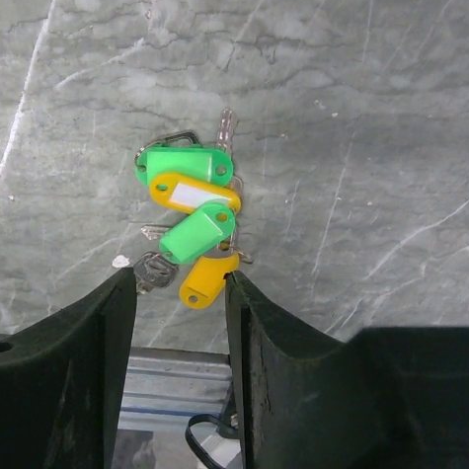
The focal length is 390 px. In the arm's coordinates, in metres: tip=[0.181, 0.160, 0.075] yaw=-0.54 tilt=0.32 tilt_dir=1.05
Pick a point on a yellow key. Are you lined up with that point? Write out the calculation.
Yellow key: at (183, 193)
Where the gripper would land: (190, 199)
Gap right in the picture ≈ -0.003 m
Gap up in the picture ≈ 0.004 m
Picture right, in the arm's axes = (cos(yaw), sin(yaw)) = (cos(-0.54), sin(-0.54)) = (0.858, -0.514)
Picture up, in the arm's axes = (-sin(yaw), cos(yaw)) = (0.514, 0.858)
Move = gap right × picture right + gap up × picture up = -0.003 × (0.858, -0.514) + 0.004 × (0.514, 0.858) = (-0.001, 0.005) m
Target = tip + move = (0.181, 0.160) + (-0.001, 0.005) = (0.180, 0.165) m
Distance to move = √((-0.001)² + 0.005²) = 0.005 m
Lined up (within 0.02 m)? 0.005 < 0.02, so yes
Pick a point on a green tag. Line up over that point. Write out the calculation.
Green tag: at (209, 226)
Where the gripper would land: (190, 199)
Gap right in the picture ≈ 0.011 m
Gap up in the picture ≈ -0.016 m
Picture right, in the arm's axes = (cos(yaw), sin(yaw)) = (cos(-0.54), sin(-0.54)) = (0.858, -0.514)
Picture up, in the arm's axes = (-sin(yaw), cos(yaw)) = (0.514, 0.858)
Move = gap right × picture right + gap up × picture up = 0.011 × (0.858, -0.514) + (-0.016) × (0.514, 0.858) = (0.001, -0.019) m
Target = tip + move = (0.181, 0.160) + (0.001, -0.019) = (0.182, 0.141) m
Distance to move = √(0.001² + (-0.019)²) = 0.019 m
Lined up before the move (within 0.02 m)? 0.019 < 0.02, so yes
